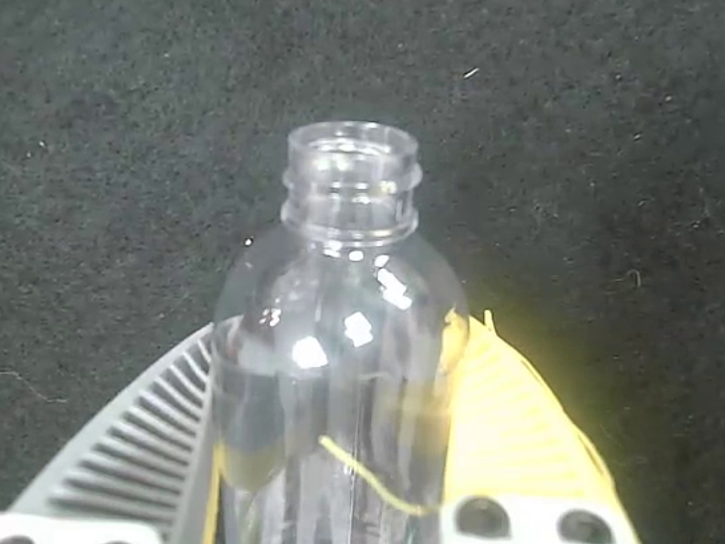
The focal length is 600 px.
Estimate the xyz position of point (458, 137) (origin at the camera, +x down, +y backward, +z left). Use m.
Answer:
(-0.031, -0.141, -0.022)

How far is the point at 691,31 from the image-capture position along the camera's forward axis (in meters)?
0.136

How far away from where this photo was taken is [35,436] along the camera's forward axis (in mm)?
159

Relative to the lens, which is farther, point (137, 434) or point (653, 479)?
point (653, 479)

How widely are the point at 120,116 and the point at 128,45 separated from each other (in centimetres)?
1.6

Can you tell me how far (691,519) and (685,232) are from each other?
75 mm

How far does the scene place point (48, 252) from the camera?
14.8cm

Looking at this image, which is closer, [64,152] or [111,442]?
[111,442]

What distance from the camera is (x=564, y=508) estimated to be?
8.1cm

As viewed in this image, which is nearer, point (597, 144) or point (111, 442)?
point (111, 442)

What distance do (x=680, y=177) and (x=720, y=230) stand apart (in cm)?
1.6

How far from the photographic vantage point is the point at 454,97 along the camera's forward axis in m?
0.139

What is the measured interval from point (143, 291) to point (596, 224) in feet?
0.366

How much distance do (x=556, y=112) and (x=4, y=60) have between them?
0.426ft

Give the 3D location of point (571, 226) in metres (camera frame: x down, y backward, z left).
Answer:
(-0.011, -0.146, -0.049)

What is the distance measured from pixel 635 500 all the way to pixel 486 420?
86 millimetres

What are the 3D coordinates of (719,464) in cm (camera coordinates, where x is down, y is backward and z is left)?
(4.8, -15.8, -8.9)

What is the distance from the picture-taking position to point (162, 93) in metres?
0.140

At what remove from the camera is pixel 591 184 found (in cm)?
14.3

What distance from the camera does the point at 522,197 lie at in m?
0.144

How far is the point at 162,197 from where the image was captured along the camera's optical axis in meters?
0.145
